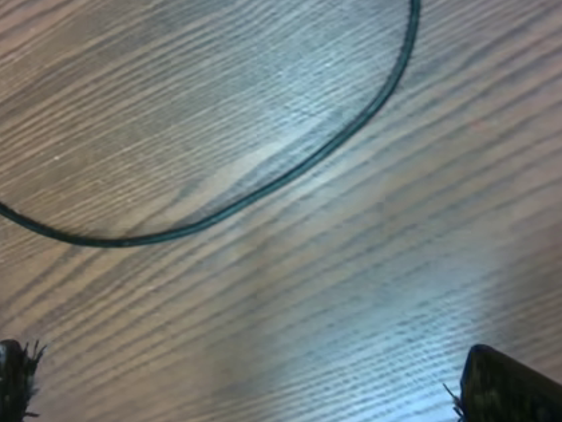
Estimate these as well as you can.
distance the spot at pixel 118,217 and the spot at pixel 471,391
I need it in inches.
7.8 in
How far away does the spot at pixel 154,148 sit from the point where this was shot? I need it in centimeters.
22.9 cm
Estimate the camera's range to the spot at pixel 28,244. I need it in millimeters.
248 mm
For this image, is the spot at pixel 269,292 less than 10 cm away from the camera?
no
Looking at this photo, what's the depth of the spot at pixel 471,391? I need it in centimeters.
9.5 cm
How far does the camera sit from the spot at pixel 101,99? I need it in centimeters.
23.0 cm
